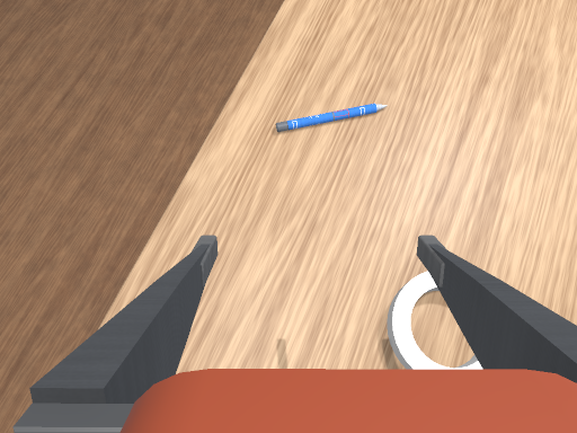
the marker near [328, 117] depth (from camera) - 51.1cm
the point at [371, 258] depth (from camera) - 46.3cm
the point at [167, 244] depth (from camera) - 47.0cm
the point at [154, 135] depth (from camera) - 157.7cm
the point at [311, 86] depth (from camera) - 53.9cm
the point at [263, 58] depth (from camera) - 55.4cm
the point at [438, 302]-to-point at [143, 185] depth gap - 106.3cm
